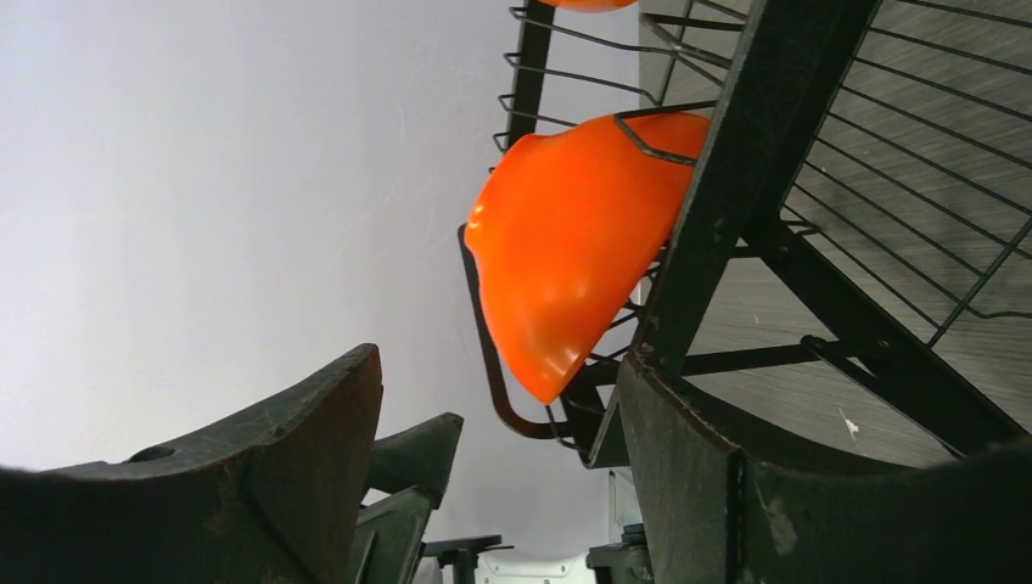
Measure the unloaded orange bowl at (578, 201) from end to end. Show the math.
Physical size ≈ 7.5 cm
Opposite edges: (491, 337), (626, 136)
Apparent size = √((626 - 491)² + (337 - 136)²) = 242 px
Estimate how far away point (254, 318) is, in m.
0.651
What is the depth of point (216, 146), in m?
0.628
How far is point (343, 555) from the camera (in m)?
0.117
